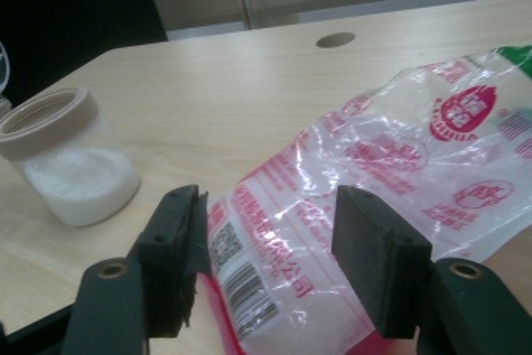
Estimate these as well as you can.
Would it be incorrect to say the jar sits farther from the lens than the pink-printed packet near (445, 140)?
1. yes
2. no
2. no
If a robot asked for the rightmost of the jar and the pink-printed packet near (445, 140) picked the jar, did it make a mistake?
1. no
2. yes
2. yes
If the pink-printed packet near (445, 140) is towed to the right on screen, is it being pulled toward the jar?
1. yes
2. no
2. no
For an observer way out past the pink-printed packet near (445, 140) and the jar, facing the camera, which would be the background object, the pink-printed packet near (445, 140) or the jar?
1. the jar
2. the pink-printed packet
2. the pink-printed packet
